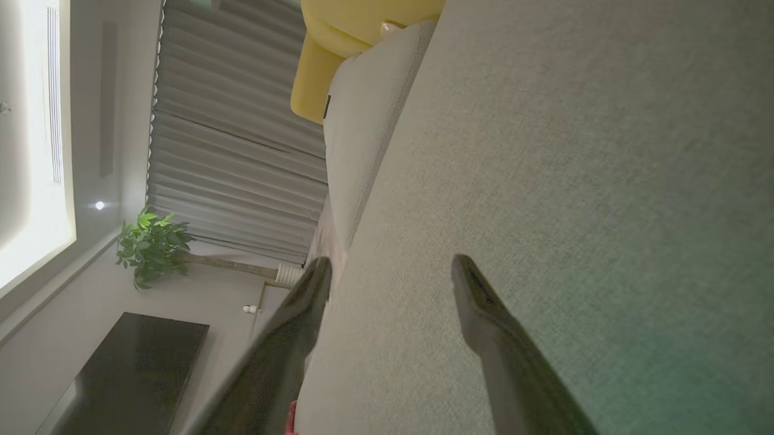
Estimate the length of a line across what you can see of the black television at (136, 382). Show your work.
Physical size ~ 76.3 cm
Opposite edges: (85, 363), (180, 399)
Size in pixels = sqrt((180 - 85)**2 + (399 - 363)**2) = 102 px
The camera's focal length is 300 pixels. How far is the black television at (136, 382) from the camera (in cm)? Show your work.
Depth = focal length * physical size / size in pixels = 300 * 76.3 / 102 = 224.4 cm
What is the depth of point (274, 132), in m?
3.619
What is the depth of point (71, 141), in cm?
256.4
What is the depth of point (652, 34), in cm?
11.1
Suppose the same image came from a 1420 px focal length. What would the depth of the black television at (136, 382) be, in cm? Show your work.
Depth = focal length * physical size / size in pixels = 1420 * 76.3 / 102 = 1062.2 cm
